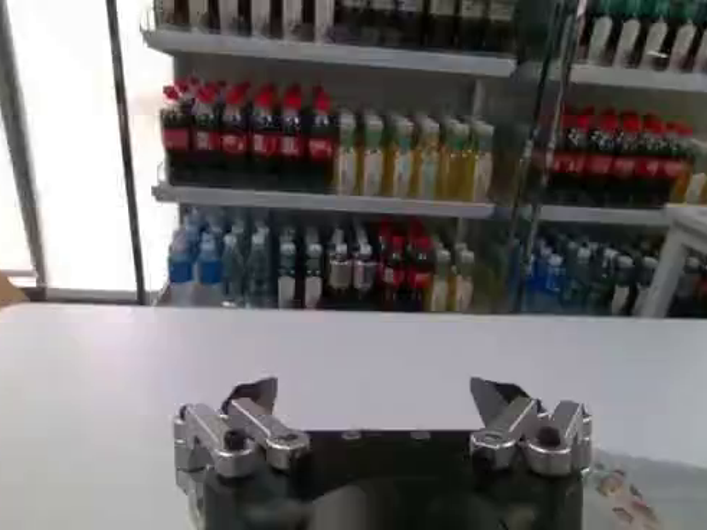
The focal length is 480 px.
What is the distance between the surface at <238, 59> and the surface at <572, 110>, measured point to point?
101 cm.
Depth of the surface at <238, 59> from the viewer?
142 cm.
Between the surface at <271, 342> and the surface at <290, 87>, which is nearer the lens?
The surface at <271, 342>.
Looking at this photo, what's the depth of the surface at <173, 406>?
37 cm.
How much distance separates the camera from the surface at <572, 110>?
143 cm.
am i right that the surface at <10, 30> is further from camera than the surface at <470, 208>
(Y/N)
Y.
Give an estimate of the distance between the surface at <10, 30> and the surface at <271, 342>.
178 cm.
